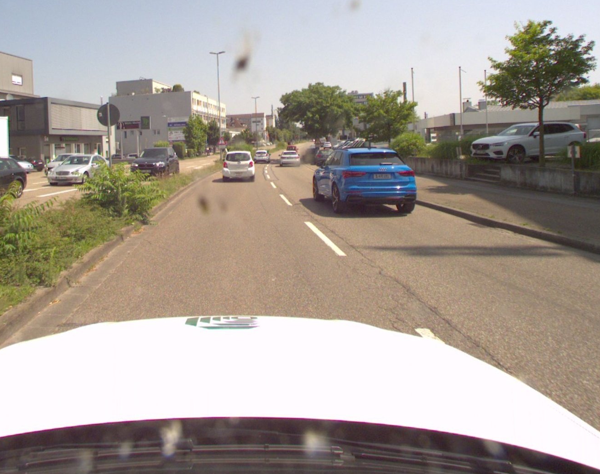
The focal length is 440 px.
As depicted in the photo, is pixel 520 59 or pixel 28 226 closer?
pixel 28 226

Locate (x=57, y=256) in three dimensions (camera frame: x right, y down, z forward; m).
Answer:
(-2.82, 0.26, 4.83)

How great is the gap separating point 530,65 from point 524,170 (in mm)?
3395

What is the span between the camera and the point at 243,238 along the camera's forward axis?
7.85 m

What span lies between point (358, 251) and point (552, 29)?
38.9 ft

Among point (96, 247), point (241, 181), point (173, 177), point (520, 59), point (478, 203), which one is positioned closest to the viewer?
point (96, 247)

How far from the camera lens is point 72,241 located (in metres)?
5.54

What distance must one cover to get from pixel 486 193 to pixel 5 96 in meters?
49.0

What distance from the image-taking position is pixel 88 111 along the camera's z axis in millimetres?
46503

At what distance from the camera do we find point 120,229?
765 cm

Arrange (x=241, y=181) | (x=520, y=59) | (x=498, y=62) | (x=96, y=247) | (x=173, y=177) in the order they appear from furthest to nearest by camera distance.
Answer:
(x=241, y=181) > (x=173, y=177) > (x=498, y=62) > (x=520, y=59) > (x=96, y=247)

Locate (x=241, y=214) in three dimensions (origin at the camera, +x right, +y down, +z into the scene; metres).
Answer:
(-1.46, -0.53, 10.57)

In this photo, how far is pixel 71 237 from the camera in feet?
19.2

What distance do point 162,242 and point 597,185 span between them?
11.2 m

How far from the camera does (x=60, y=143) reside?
43.5m

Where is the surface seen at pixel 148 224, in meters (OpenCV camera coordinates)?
(-3.21, -0.23, 9.02)

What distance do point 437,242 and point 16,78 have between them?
55836 millimetres

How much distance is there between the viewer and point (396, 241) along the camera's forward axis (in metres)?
7.80

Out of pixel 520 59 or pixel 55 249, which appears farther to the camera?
pixel 520 59

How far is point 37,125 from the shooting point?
39364mm

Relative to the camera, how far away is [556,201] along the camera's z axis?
465 inches

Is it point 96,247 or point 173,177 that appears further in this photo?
point 173,177

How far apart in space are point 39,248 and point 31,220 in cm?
34
